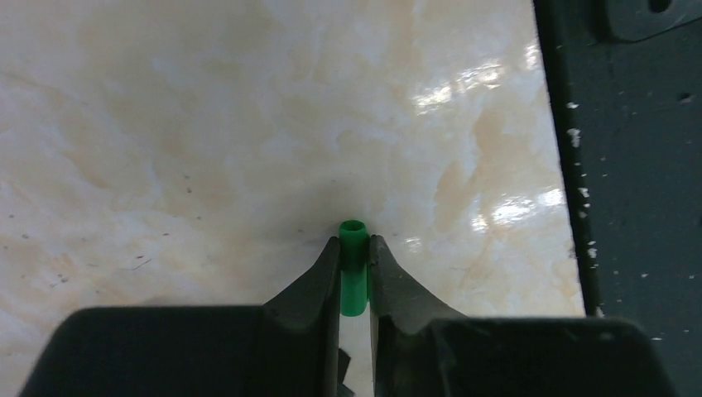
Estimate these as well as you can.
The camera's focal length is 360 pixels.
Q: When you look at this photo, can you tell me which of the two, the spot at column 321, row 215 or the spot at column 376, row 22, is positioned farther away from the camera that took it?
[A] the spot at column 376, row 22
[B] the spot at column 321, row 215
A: [B] the spot at column 321, row 215
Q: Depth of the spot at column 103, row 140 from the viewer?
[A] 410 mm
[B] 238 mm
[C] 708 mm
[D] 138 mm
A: [D] 138 mm
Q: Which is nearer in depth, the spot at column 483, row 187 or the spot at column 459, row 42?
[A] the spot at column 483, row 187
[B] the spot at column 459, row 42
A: [B] the spot at column 459, row 42
